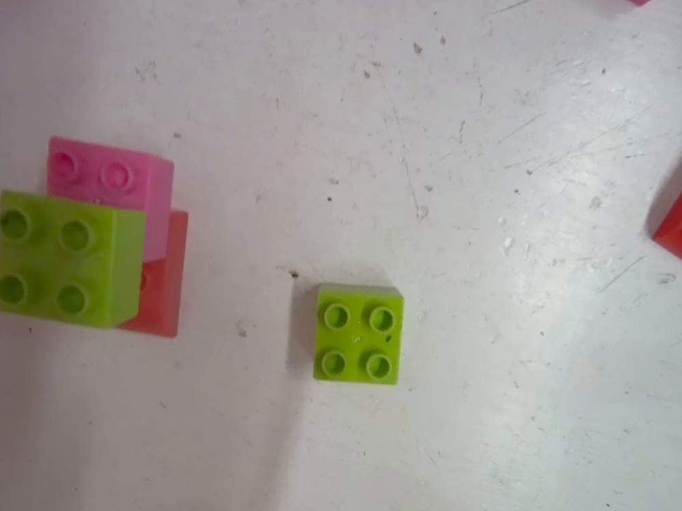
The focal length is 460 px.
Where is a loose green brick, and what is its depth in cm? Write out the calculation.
Location: (358, 333)
Edges: (355, 382), (361, 286)
Size in pixels = sqrt((361 - 355)**2 + (382 - 286)**2) = 96 px
Actual size ~ 3.3 cm
Distance = focal length * actual size / size in pixels = 460 * 3.3 / 96 = 15.8 cm
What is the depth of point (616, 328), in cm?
18.4
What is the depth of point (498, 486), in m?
0.195
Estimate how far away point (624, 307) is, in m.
0.183
